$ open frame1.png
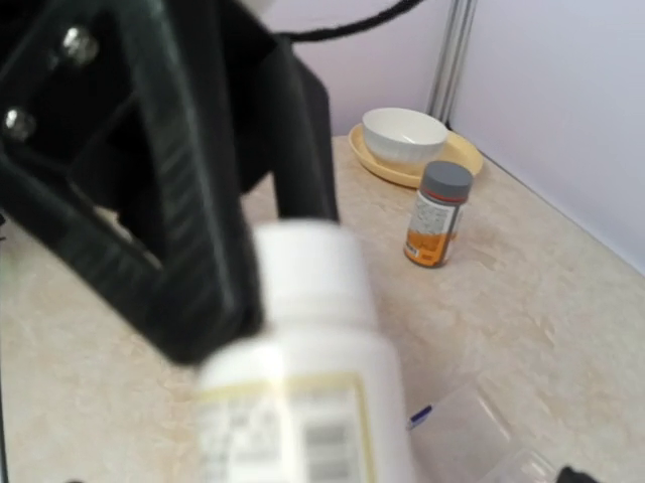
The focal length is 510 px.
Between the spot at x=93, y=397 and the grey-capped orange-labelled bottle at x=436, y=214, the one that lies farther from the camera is the grey-capped orange-labelled bottle at x=436, y=214.
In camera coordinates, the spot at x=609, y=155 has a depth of twenty-five inches.
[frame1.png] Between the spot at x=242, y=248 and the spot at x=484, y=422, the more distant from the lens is the spot at x=484, y=422.
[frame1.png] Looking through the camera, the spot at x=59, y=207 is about three inches away.
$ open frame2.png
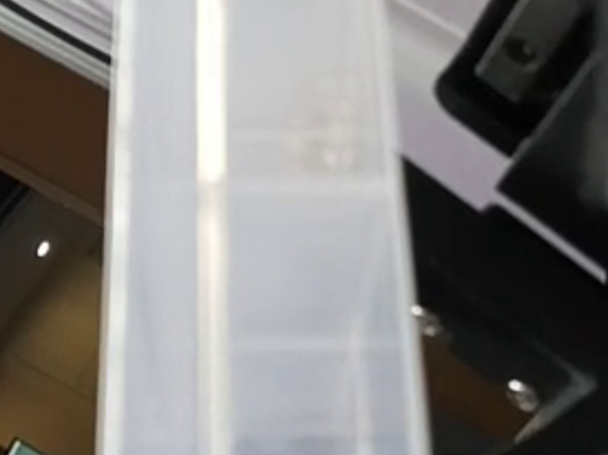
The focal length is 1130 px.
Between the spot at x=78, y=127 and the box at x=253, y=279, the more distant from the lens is the spot at x=78, y=127.
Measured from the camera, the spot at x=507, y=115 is seven inches away.
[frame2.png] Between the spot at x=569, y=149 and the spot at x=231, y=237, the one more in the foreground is the spot at x=231, y=237.
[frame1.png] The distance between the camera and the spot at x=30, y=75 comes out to three inches.
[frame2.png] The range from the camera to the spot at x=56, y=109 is sixty-six inches.
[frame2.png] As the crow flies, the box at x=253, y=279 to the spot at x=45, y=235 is two hundred thirty-five inches.
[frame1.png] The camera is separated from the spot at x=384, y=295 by twenty inches.
